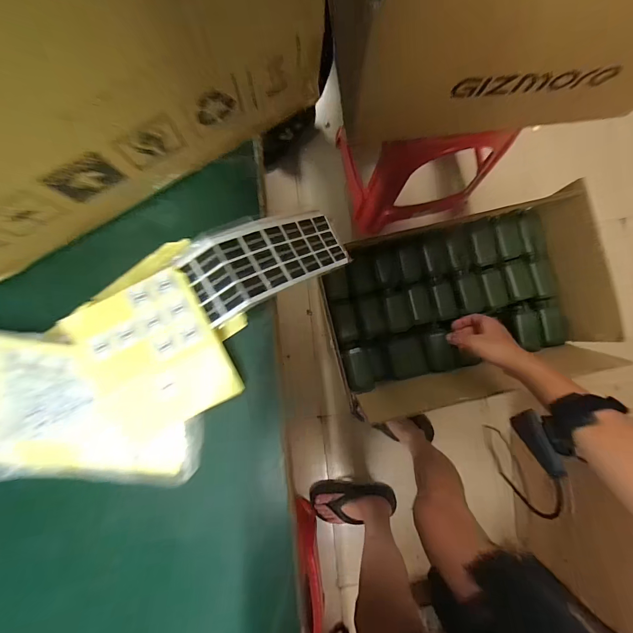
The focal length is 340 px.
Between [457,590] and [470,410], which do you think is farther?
[470,410]

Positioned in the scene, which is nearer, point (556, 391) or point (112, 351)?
point (112, 351)

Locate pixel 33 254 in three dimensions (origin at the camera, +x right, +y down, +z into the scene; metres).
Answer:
(-0.241, -0.053, 0.290)

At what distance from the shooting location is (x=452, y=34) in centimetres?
76.1

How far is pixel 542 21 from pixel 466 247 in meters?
0.439

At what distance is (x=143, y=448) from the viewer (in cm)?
27.1

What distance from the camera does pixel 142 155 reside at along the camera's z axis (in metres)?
0.235

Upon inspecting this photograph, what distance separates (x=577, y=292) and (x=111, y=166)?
81.4 cm

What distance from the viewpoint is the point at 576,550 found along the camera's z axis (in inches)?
29.14

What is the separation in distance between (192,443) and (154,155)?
0.218 metres

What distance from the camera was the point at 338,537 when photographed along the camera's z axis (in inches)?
39.27

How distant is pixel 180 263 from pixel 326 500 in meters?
0.887

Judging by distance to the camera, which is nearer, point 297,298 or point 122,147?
point 122,147

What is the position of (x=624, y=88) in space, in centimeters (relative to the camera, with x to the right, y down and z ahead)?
(52.4, -38.8, 58.1)

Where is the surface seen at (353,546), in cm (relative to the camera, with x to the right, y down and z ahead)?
(10.9, 68.0, 100.9)

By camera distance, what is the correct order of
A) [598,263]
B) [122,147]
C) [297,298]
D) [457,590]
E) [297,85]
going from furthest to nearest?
1. [297,298]
2. [598,263]
3. [457,590]
4. [297,85]
5. [122,147]

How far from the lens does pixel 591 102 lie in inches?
24.08

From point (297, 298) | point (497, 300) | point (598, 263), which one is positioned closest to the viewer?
point (598, 263)

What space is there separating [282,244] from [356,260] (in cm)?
47.2

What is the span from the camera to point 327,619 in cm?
94.2

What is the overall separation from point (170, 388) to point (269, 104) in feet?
0.751

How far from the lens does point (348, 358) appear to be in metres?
0.753

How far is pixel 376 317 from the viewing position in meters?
0.759
